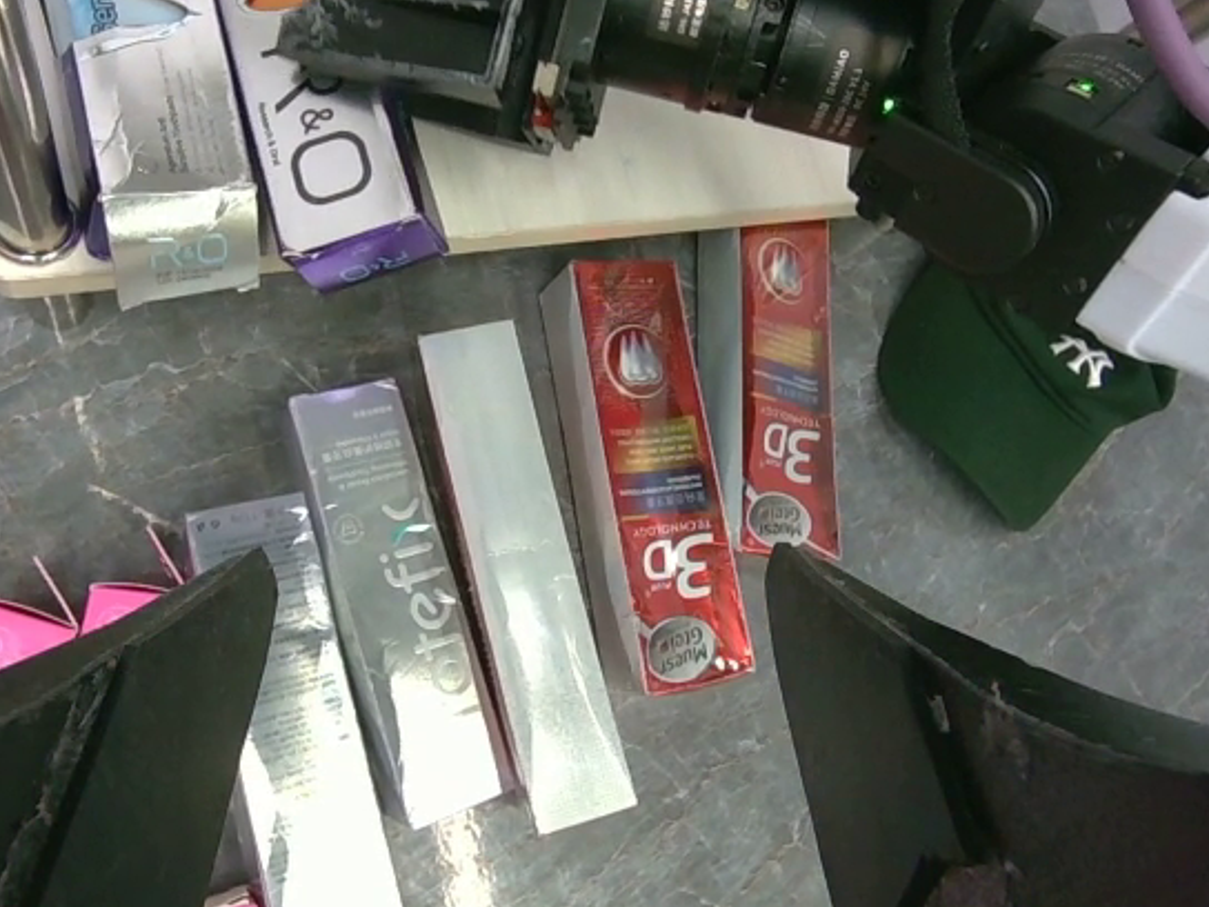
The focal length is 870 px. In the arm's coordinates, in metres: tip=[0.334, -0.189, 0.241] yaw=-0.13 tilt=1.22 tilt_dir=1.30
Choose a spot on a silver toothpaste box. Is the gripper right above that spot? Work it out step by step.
Silver toothpaste box: pixel (405, 628)
Going straight down, the gripper lands at: (336, 663)
Gap right in the picture ≈ 0.025 m
Gap up in the picture ≈ 0.014 m
Picture right, in the arm's axes = (cos(yaw), sin(yaw)) = (cos(-0.13), sin(-0.13)) = (0.992, -0.130)
Picture up, in the arm's axes = (-sin(yaw), cos(yaw)) = (0.130, 0.992)
Move = gap right · picture right + gap up · picture up = 0.025 · (0.992, -0.130) + 0.014 · (0.130, 0.992) = (0.027, 0.011) m
New position = tip + move = (0.334, -0.189) + (0.027, 0.011) = (0.361, -0.178) m
Distance to move = √(0.027² + 0.011²) = 0.029 m
Lined up (within 0.02 m)? 0.029 ≥ 0.02, so no
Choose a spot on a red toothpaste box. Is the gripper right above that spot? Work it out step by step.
Red toothpaste box: pixel (665, 594)
Going straight down, the gripper lands at: (336, 663)
Gap right in the picture ≈ 0.140 m
Gap up in the picture ≈ 0.033 m
Picture right, in the arm's axes = (cos(yaw), sin(yaw)) = (cos(-0.13), sin(-0.13)) = (0.992, -0.130)
Picture up, in the arm's axes = (-sin(yaw), cos(yaw)) = (0.130, 0.992)
Move = gap right · picture right + gap up · picture up = 0.140 · (0.992, -0.130) + 0.033 · (0.130, 0.992) = (0.143, 0.015) m
New position = tip + move = (0.334, -0.189) + (0.143, 0.015) = (0.477, -0.174) m
Distance to move = √(0.143² + 0.015²) = 0.144 m
Lined up (within 0.02 m)? 0.144 ≥ 0.02, so no
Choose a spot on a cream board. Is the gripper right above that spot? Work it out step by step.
Cream board: pixel (665, 170)
Going straight down, the gripper lands at: (336, 663)
Gap right in the picture ≈ 0.128 m
Gap up in the picture ≈ 0.221 m
Picture right, in the arm's axes = (cos(yaw), sin(yaw)) = (cos(-0.13), sin(-0.13)) = (0.992, -0.130)
Picture up, in the arm's axes = (-sin(yaw), cos(yaw)) = (0.130, 0.992)
Move = gap right · picture right + gap up · picture up = 0.128 · (0.992, -0.130) + 0.221 · (0.130, 0.992) = (0.156, 0.203) m
New position = tip + move = (0.334, -0.189) + (0.156, 0.203) = (0.490, 0.014) m
Distance to move = √(0.156² + 0.203²) = 0.256 m
Lined up (within 0.02 m)? 0.256 ≥ 0.02, so no
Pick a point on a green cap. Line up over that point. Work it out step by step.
Green cap: pixel (1016, 399)
Going straight down, the gripper lands at: (336, 663)
Gap right in the picture ≈ 0.366 m
Gap up in the picture ≈ 0.154 m
Picture right, in the arm's axes = (cos(yaw), sin(yaw)) = (cos(-0.13), sin(-0.13)) = (0.992, -0.130)
Picture up, in the arm's axes = (-sin(yaw), cos(yaw)) = (0.130, 0.992)
Move = gap right · picture right + gap up · picture up = 0.366 · (0.992, -0.130) + 0.154 · (0.130, 0.992) = (0.383, 0.105) m
New position = tip + move = (0.334, -0.189) + (0.383, 0.105) = (0.717, -0.084) m
Distance to move = √(0.383² + 0.105²) = 0.397 m
Lined up before the move (within 0.02 m)? 0.397 ≥ 0.02, so no
